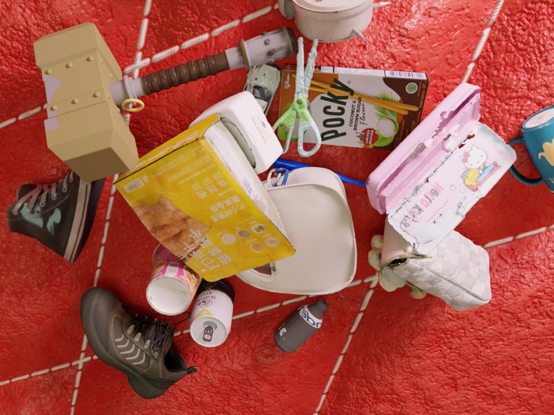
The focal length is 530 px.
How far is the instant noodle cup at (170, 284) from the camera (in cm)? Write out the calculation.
Edges: (179, 259), (154, 310)
True size across the view: about 9.1 cm
Apparent size = sqrt((179 - 154)^2 + (310 - 259)^2) = 57 px
Depth = focal length * true size / apparent size = 530 * 9.1 / 57 = 84.6 cm
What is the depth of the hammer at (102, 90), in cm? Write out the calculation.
Edges: (44, 83), (297, 48)
True size across the view: about 33.3 cm
Apparent size = sqrt((297 - 44)^2 + (83 - 48)^2) = 255 px
Depth = focal length * true size / apparent size = 530 * 33.3 / 255 = 69.2 cm
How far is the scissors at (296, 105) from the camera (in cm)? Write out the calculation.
Edges: (299, 37), (302, 156)
True size across the view: about 15.8 cm
Apparent size = sqrt((302 - 299)^2 + (156 - 37)^2) = 119 px
Depth = focal length * true size / apparent size = 530 * 15.8 / 119 = 70.4 cm
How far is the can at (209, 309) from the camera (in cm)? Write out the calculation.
Edges: (216, 280), (207, 347)
True size across the view: about 10.7 cm
Apparent size = sqrt((216 - 207)^2 + (347 - 280)^2) = 68 px
Depth = focal length * true size / apparent size = 530 * 10.7 / 68 = 83.4 cm
